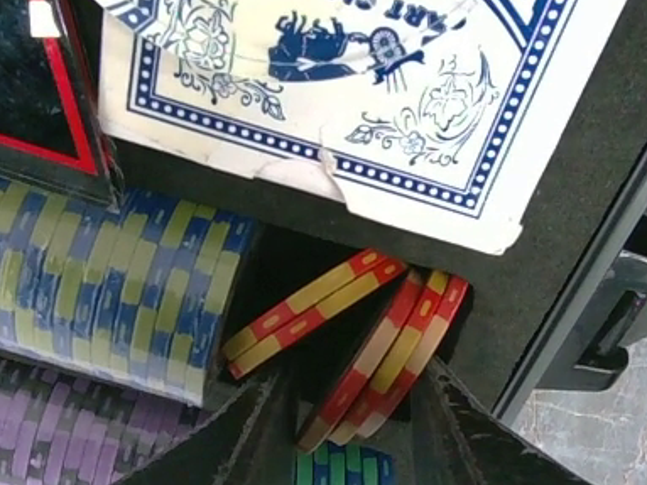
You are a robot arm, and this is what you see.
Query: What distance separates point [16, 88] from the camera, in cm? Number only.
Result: 10.7
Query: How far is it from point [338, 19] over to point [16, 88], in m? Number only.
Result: 0.048
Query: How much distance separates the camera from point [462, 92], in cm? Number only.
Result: 10.0
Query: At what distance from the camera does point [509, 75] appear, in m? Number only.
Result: 0.098
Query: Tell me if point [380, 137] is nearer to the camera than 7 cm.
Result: no
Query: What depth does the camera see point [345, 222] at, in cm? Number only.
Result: 12.3
